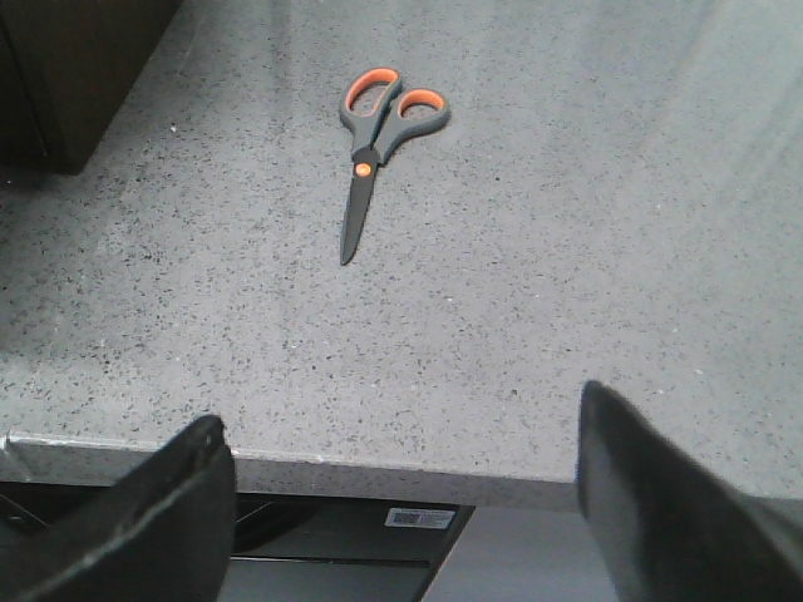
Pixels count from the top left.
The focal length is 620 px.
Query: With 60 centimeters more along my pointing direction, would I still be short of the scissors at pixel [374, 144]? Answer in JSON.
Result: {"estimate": false}
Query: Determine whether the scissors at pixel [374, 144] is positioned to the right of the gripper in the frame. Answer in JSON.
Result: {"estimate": false}
